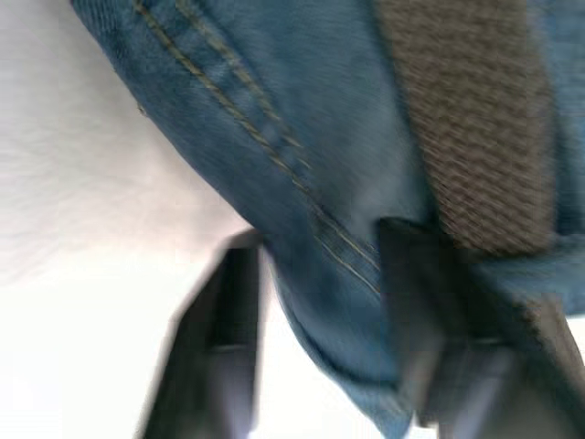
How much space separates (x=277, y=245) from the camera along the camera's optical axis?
0.351 feet

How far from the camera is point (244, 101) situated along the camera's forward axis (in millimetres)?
89

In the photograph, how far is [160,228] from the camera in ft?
0.406

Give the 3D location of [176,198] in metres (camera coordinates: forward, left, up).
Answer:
(0.119, 0.038, 0.006)

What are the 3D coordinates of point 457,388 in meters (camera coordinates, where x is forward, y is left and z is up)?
(0.065, -0.030, -0.031)

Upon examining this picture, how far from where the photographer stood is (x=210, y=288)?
7.3 cm

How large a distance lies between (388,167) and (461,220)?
0.023 meters

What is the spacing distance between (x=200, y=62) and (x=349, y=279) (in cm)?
7.3

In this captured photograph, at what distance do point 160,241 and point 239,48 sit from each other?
7.2 cm

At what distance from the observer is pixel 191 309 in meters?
0.070

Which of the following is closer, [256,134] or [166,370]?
[166,370]

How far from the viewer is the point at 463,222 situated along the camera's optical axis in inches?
3.43

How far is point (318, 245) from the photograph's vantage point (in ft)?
0.352

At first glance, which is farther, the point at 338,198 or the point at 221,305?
the point at 338,198

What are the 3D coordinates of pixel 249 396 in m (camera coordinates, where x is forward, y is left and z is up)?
(0.075, 0.009, -0.038)

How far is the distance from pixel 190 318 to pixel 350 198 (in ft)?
0.183

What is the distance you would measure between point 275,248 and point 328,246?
1.6 centimetres

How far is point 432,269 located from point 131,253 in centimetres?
10.1

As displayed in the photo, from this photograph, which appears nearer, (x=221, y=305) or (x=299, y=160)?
(x=221, y=305)

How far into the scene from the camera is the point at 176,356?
6.3 cm

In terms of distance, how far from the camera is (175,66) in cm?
8.3
